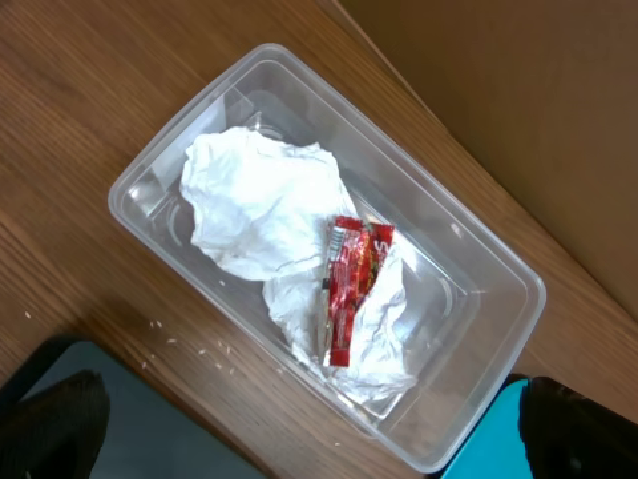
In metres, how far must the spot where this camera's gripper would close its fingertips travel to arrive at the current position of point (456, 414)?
0.288

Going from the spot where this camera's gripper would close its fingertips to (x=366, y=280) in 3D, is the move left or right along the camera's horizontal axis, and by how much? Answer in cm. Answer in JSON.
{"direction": "right", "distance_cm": 4.5}

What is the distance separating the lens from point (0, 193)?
376 mm

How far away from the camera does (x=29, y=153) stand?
0.387m

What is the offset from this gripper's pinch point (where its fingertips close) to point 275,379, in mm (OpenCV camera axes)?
(-39, 97, 308)

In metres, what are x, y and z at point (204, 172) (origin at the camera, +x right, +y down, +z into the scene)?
(-0.100, -0.058, 0.373)

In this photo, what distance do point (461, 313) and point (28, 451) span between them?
1.409 ft

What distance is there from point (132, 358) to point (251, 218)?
0.162m

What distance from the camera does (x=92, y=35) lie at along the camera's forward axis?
41.7 centimetres

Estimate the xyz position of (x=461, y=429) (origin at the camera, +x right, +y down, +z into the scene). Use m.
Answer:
(0.108, 0.144, 0.326)

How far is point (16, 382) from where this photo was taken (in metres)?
0.351

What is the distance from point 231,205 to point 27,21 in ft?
0.866

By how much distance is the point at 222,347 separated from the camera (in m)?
0.396

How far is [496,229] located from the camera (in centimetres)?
48.5

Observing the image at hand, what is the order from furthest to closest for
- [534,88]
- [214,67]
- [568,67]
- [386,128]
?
[386,128], [214,67], [534,88], [568,67]

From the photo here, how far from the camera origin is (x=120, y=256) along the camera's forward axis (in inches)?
15.34

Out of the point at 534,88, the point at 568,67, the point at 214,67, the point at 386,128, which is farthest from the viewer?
the point at 386,128

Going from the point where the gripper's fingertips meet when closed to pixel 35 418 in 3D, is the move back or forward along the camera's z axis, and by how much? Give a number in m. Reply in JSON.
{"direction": "back", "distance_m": 0.024}

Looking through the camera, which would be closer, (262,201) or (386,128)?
(262,201)

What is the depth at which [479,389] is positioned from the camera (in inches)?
13.56

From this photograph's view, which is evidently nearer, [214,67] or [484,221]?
[214,67]

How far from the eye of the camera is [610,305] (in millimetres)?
503

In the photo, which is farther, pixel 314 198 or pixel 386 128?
pixel 386 128

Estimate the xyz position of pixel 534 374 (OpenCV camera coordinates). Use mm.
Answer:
(234, 146, 466)

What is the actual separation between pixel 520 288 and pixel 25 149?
455 millimetres

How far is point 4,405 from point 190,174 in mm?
240

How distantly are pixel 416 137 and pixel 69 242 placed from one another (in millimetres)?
364
